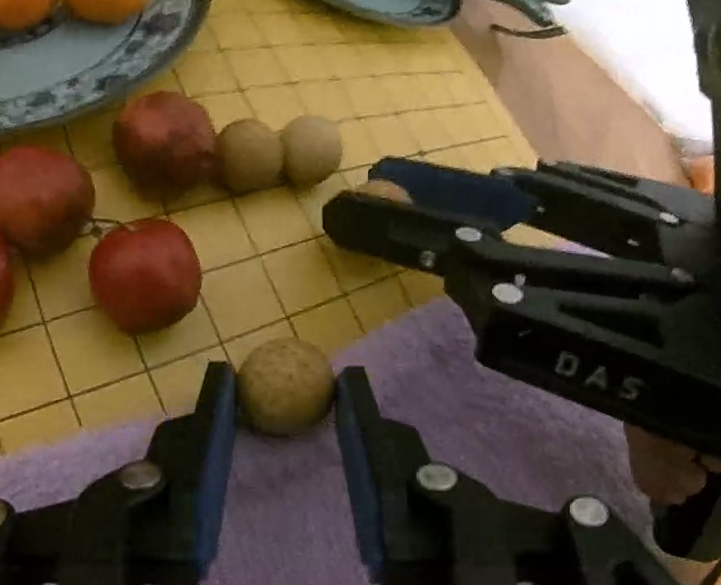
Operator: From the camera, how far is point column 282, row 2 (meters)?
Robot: That's 0.21 meters.
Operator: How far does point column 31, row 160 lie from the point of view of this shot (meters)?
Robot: Its depth is about 0.11 meters.
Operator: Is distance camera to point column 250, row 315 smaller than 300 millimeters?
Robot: yes
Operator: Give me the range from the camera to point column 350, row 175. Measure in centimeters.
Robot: Close to 19 centimeters.
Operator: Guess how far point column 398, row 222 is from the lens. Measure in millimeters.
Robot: It's roughly 147 millimeters from the lens.
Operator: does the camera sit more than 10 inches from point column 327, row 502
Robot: no
